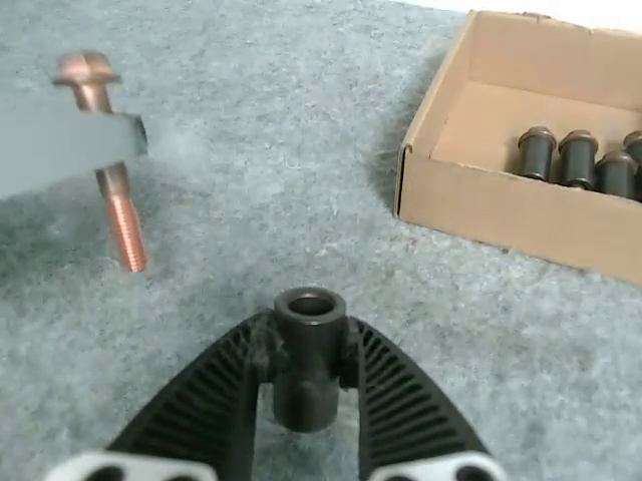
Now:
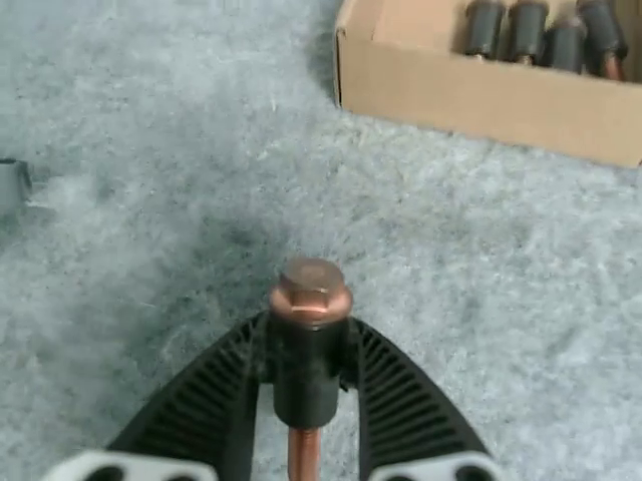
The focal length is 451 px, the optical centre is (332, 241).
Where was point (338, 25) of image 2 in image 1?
[406, 142]
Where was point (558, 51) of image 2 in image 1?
[609, 184]
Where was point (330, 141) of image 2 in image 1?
[386, 246]
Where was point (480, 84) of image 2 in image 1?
[540, 205]
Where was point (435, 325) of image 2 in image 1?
[495, 446]
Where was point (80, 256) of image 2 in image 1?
[132, 331]
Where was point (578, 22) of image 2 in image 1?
[627, 158]
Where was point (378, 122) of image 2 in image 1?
[434, 233]
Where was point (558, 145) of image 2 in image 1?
[616, 271]
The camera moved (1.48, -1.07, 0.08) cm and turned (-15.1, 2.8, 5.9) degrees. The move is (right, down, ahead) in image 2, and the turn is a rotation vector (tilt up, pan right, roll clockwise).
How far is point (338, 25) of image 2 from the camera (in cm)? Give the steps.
Match in image 1: (406, 142)
Lens distortion: small
Corrected for the turn = (406, 142) rotated by (15.1, -2.8, -5.9) degrees = (372, 1)
Parallax in x = 372 - 338 = 34 px
Pixels from centre = 372 - 332 = 40 px
Depth = (focal length * move right - pixels from centre * move ahead) / parallax = (451 * 1.48 - 40 * 0.08) / 34 = (667.48 - 3.2) / 34 = 664.28 / 34 = 19.5 cm
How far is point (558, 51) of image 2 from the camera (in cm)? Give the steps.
Match in image 1: (609, 184)
Lens distortion: small
Corrected for the turn = (609, 184) rotated by (15.1, -2.8, -5.9) degrees = (586, 30)
Parallax in x = 586 - 558 = 28 px
Pixels from centre = 586 - 332 = 254 px
Depth = (focal length * move right - pixels from centre * move ahead) / parallax = (451 * 1.48 - 254 * 0.08) / 28 = (667.48 - 20.32) / 28 = 647.16 / 28 = 23.1 cm
